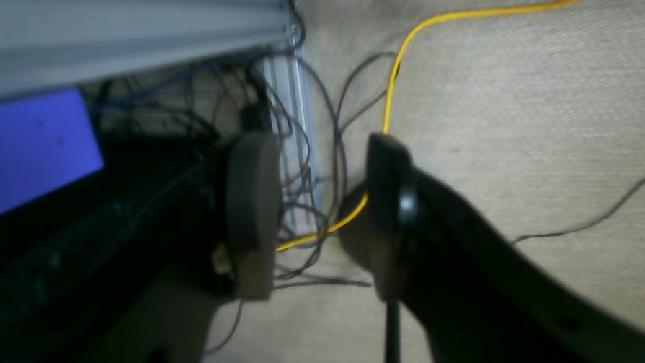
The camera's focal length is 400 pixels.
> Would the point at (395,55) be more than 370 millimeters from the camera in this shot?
Yes.
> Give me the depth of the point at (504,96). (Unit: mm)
~685 millimeters.
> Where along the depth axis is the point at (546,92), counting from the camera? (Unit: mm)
~669 millimeters.
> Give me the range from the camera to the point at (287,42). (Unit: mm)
~688 millimeters.
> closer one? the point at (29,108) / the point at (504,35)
The point at (29,108).
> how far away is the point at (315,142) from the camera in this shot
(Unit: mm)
~783 millimeters.
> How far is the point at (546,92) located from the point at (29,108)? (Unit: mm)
~721 millimeters.
